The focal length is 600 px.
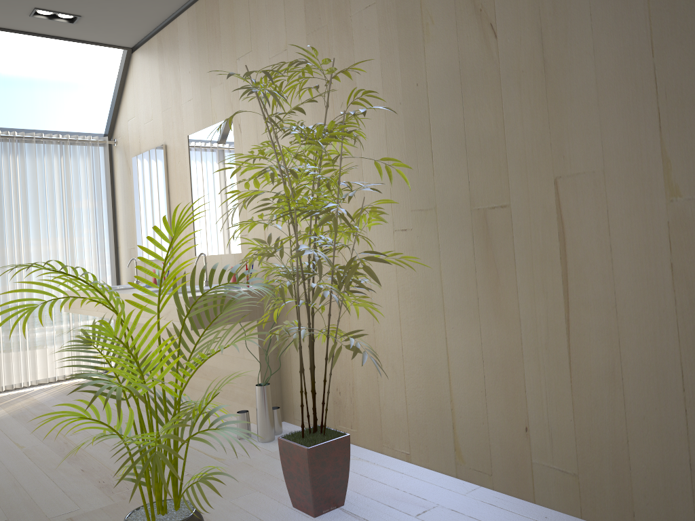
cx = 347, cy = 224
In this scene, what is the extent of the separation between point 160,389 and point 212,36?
101 inches

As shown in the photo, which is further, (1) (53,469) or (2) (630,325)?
(1) (53,469)

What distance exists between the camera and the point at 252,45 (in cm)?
358

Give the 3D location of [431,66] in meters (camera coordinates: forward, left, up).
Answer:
(2.50, -0.35, 0.66)

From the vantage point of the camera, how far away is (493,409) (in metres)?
2.31

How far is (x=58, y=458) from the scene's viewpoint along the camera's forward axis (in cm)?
308

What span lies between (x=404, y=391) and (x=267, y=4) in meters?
2.25

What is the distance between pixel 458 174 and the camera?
2.41 meters

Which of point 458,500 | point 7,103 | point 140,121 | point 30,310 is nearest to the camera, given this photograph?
point 30,310

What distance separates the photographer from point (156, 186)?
469cm

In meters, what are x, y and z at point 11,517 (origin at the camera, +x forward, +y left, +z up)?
(2.39, 1.34, -1.17)

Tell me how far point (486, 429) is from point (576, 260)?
0.78 m

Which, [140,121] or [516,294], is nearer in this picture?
[516,294]

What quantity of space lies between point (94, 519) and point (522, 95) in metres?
2.28

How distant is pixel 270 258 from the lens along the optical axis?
11.5 feet

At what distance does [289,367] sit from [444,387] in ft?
3.79

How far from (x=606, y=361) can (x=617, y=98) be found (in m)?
0.85

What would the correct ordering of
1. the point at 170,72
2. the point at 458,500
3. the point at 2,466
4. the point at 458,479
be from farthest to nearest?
the point at 170,72, the point at 2,466, the point at 458,479, the point at 458,500

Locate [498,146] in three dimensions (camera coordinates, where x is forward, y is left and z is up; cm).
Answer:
(226, -57, 29)

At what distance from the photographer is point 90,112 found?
578 inches

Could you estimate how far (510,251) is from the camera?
7.32ft

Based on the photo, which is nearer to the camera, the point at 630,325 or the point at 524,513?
the point at 630,325

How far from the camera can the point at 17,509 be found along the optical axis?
2462 mm
